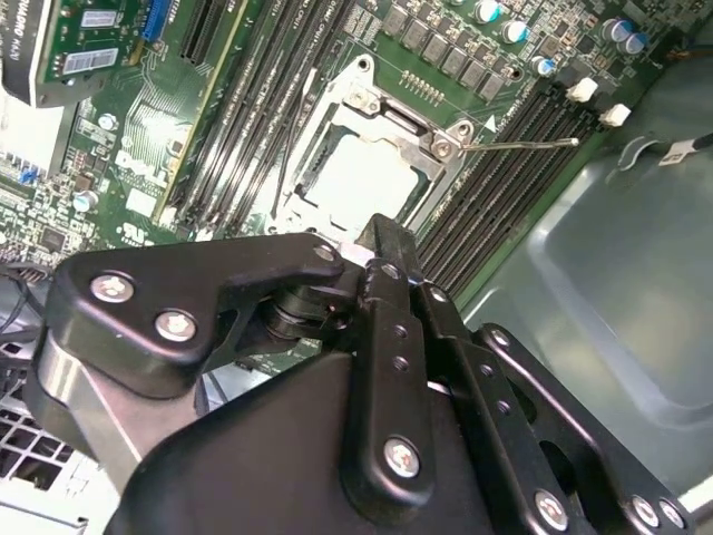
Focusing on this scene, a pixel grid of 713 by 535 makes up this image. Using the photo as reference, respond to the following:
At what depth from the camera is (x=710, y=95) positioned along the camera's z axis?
0.174 meters

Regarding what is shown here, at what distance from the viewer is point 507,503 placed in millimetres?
66

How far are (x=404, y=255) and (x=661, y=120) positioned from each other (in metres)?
0.141

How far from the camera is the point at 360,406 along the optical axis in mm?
71

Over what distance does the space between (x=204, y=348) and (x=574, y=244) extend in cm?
19.3

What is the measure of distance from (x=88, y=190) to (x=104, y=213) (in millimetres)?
15

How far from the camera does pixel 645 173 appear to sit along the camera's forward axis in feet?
0.622

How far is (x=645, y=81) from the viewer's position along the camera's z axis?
0.204 metres

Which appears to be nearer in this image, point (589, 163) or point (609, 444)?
point (609, 444)

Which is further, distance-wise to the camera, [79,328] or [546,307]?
[546,307]

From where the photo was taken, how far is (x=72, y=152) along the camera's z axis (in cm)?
21.9

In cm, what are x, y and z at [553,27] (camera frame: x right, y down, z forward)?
(8.8, -10.5, 19.3)

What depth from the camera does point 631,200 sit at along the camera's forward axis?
191mm

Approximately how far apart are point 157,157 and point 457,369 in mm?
191

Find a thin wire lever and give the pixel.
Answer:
(518, 144)

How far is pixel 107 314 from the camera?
6.5 cm

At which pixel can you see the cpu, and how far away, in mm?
(362, 172), 217 mm

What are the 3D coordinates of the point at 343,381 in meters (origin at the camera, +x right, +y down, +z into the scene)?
(-0.002, 0.022, 0.082)
